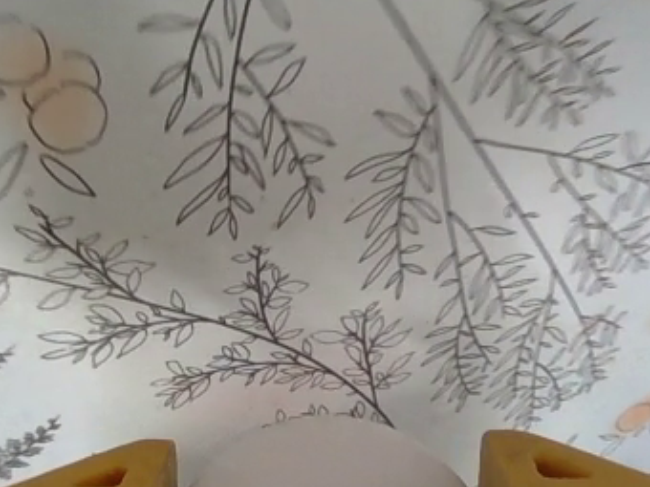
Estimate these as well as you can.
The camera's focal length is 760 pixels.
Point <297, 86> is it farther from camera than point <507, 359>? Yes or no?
no
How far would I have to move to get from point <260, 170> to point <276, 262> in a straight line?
1.8 cm
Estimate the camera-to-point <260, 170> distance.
10.4 cm
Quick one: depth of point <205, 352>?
12.4 cm
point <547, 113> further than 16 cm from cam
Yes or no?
no
